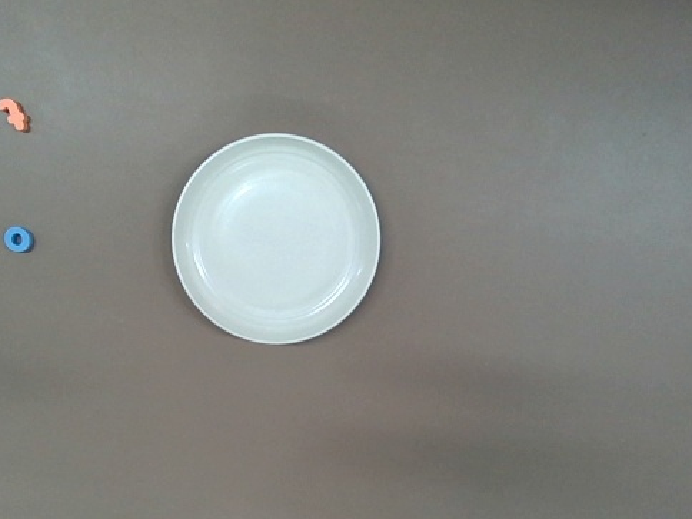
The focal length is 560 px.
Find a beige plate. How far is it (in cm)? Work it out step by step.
Pixel: (276, 238)
Endpoints: (276, 133), (276, 343)
Size in pixels = 343 - 133 = 210 px
Actual size ≈ 20.0 cm
Distance = focal length * actual size / size in pixels = 560 * 20.0 / 210 = 53.3 cm
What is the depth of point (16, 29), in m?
0.506
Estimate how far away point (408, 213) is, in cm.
54.5
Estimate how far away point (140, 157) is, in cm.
53.3
